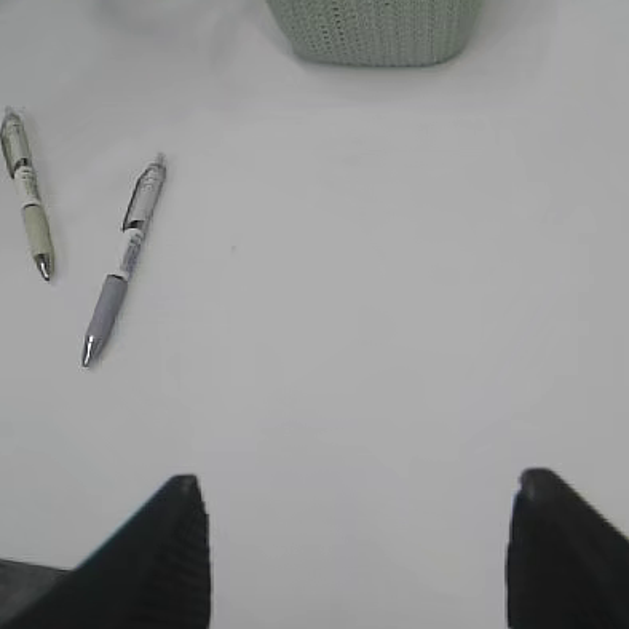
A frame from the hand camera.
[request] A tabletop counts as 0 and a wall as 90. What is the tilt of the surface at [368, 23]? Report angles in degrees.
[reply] roughly 82 degrees
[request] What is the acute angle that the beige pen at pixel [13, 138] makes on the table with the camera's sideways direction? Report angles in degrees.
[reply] roughly 69 degrees
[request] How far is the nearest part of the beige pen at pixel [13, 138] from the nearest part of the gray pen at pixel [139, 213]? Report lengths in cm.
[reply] roughly 3.8cm
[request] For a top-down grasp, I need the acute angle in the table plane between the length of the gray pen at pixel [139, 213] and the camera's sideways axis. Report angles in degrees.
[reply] roughly 80 degrees
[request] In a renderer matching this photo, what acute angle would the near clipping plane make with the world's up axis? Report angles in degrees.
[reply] roughly 59 degrees
